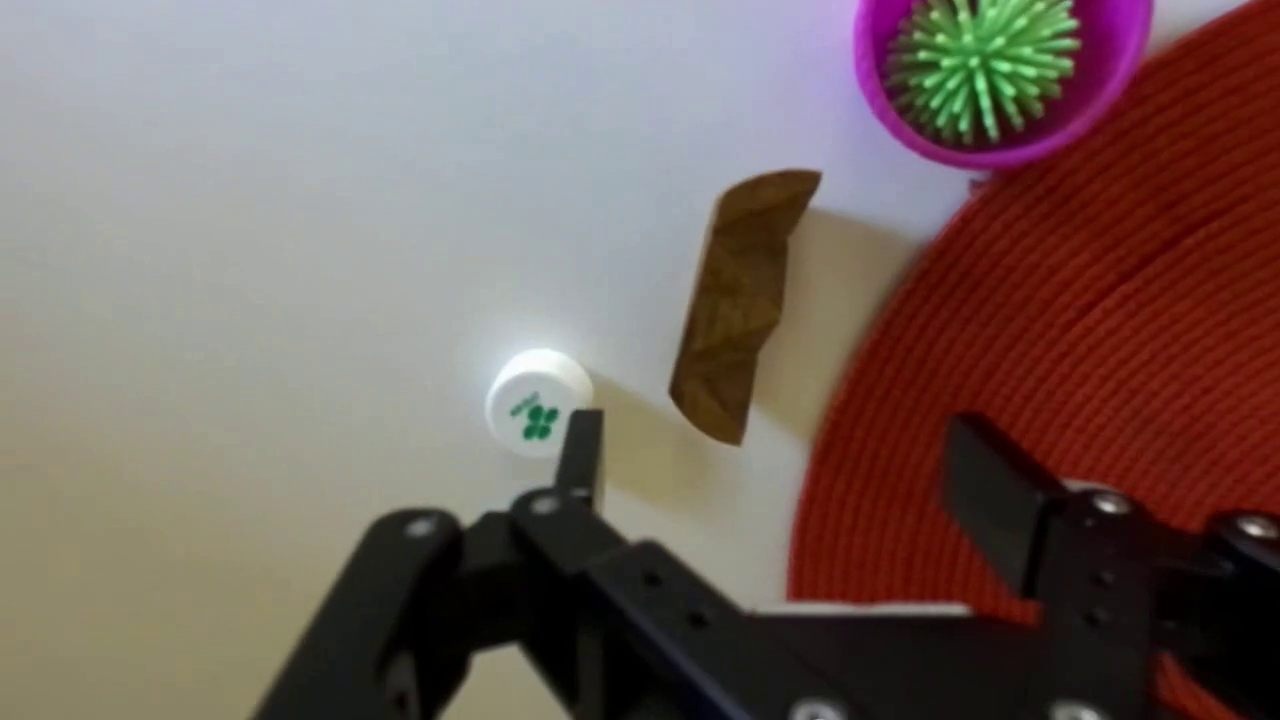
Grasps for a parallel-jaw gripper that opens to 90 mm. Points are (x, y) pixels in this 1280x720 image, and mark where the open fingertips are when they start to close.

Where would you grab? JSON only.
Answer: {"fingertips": [[651, 271], [817, 309]]}

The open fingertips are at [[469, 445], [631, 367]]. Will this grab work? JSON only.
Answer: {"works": true}

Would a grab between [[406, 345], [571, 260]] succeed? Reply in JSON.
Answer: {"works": false, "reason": "misses"}

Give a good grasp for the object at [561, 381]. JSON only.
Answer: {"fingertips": [[468, 355], [606, 437]]}

